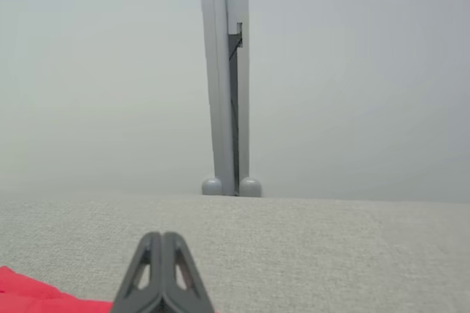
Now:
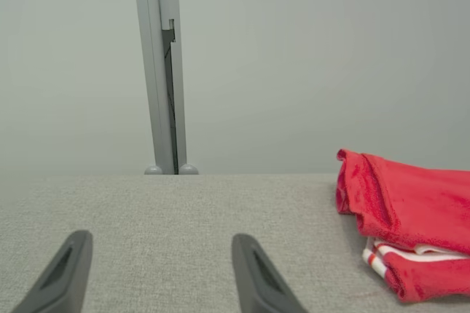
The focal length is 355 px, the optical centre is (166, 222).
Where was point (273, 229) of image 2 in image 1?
[360, 281]
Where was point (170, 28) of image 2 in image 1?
[237, 32]
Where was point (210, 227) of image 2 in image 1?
[282, 272]
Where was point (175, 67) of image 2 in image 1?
[240, 74]
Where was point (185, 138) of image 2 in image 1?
[248, 150]
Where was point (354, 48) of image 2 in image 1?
[454, 51]
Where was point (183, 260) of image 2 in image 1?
out of view
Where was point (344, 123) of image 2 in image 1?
[436, 137]
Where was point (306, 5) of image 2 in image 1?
[397, 2]
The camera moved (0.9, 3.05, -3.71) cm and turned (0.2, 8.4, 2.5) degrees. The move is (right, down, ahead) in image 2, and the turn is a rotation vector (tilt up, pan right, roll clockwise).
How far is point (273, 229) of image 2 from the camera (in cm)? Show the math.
Match in image 1: (360, 281)
Lens distortion: small
With the camera's turn undone = (360, 281) rotated by (-0.2, -8.4, -2.5) degrees = (299, 272)
Disparity in y = 272 − 229 = 43 px
Pixels from centre = 272 − 222 = 50 px
Depth = (focal length × move down − pixels from centre × move ahead) / disparity = (355 × 3.05 − 50 × (-3.71)) / 43 = (1082.75 − (-185.5)) / 43 = 1268.25 / 43 = 29.5 cm
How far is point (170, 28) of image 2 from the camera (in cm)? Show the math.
Match in image 1: (237, 32)
Lens distortion: small
With the camera's turn undone = (237, 32) rotated by (-0.2, -8.4, -2.5) degrees = (176, 35)
Disparity in y = 35 − 28 = 7 px, too small to triangulate
Depth by eye ≈ 58.8 cm
